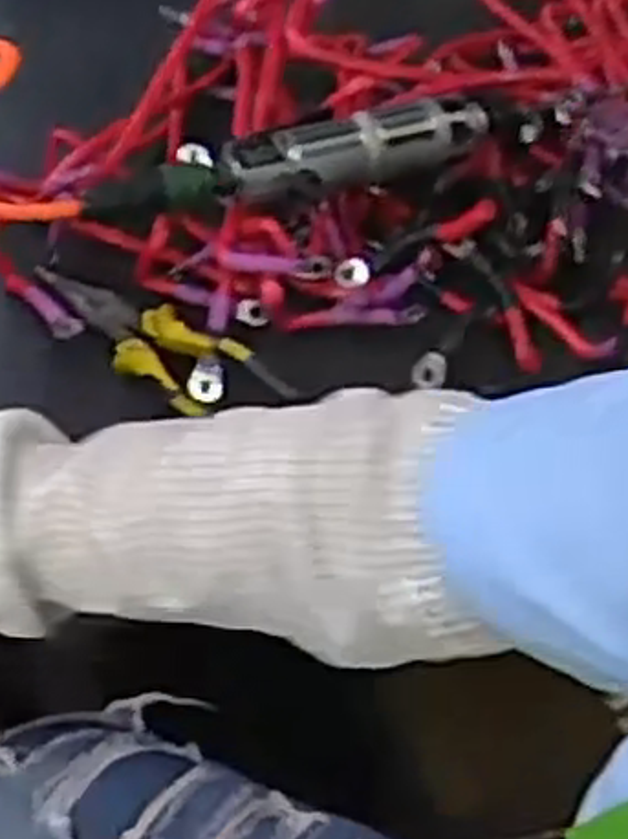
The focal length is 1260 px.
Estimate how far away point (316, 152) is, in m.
0.703
